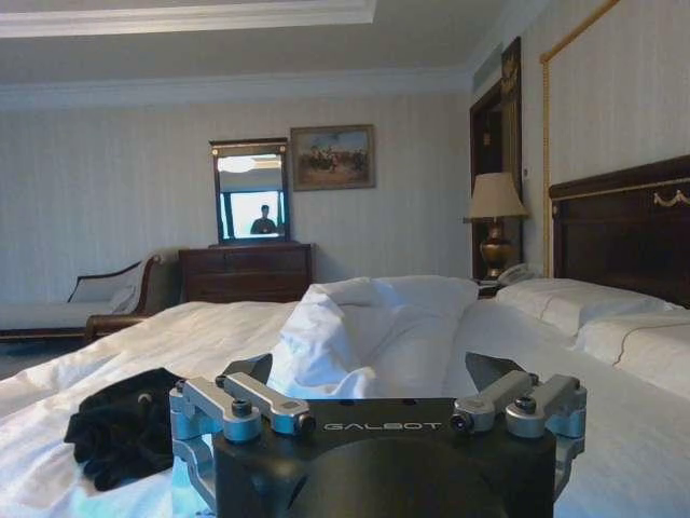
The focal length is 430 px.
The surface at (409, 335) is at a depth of 106.7 cm.
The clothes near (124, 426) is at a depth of 73.5 cm.
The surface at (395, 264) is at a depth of 417.9 cm.
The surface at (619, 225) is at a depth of 185.5 cm.
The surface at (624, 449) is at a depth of 73.8 cm.
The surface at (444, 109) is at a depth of 406.8 cm.
